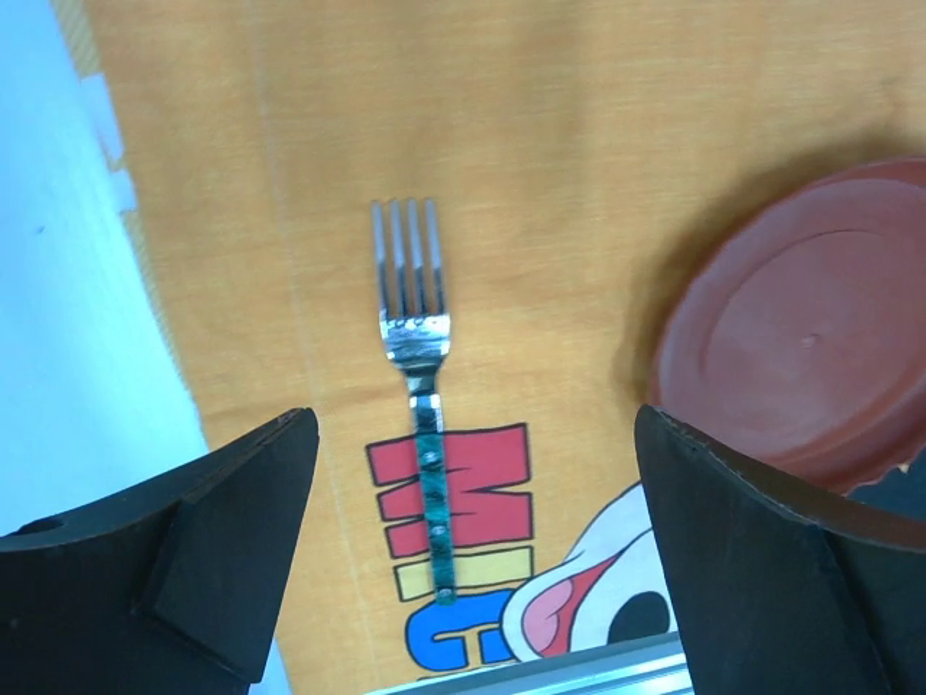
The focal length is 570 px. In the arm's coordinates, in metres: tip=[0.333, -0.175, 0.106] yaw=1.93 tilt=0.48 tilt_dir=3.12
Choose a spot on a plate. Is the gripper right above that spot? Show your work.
Plate: pixel (810, 348)
Where the gripper would land: (437, 315)
Offset right in the image ≈ 0.174 m
Offset up in the image ≈ -0.031 m
Image right, in the arm's axes = (cos(yaw), sin(yaw)) = (cos(1.93), sin(1.93)) = (-0.352, 0.936)
Image up, in the arm's axes = (-sin(yaw), cos(yaw)) = (-0.936, -0.352)
Move = offset right × image right + offset up × image up = 0.174 × (-0.352, 0.936) + (-0.031) × (-0.936, -0.352) = (-0.032, 0.174) m
New position = tip + move = (0.333, -0.175) + (-0.032, 0.174) = (0.301, -0.001) m
Length of the move = √((-0.032)² + 0.174²) = 0.177 m
Lined up (within 0.02 m)? 0.177 ≥ 0.02, so no
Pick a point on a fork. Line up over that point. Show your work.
Fork: pixel (420, 377)
Where the gripper would land: (437, 315)
Offset right in the image ≈ -0.008 m
Offset up in the image ≈ -0.028 m
Image right, in the arm's axes = (cos(yaw), sin(yaw)) = (cos(1.93), sin(1.93)) = (-0.352, 0.936)
Image up, in the arm's axes = (-sin(yaw), cos(yaw)) = (-0.936, -0.352)
Move = offset right × image right + offset up × image up = -0.008 × (-0.352, 0.936) + (-0.028) × (-0.936, -0.352) = (0.029, 0.002) m
New position = tip + move = (0.333, -0.175) + (0.029, 0.002) = (0.362, -0.173) m
Length of the move = √(0.029² + 0.002²) = 0.029 m
Lined up to begin with (within 0.02 m)? 0.029 ≥ 0.02, so no
